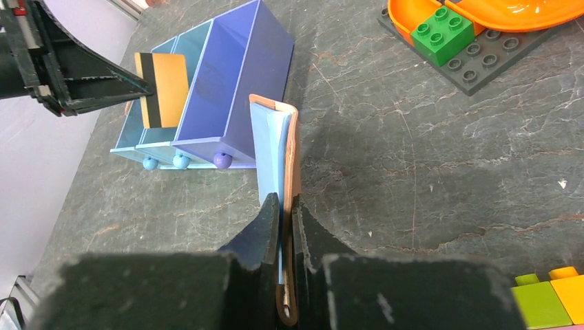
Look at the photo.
golden credit card in frame = yes
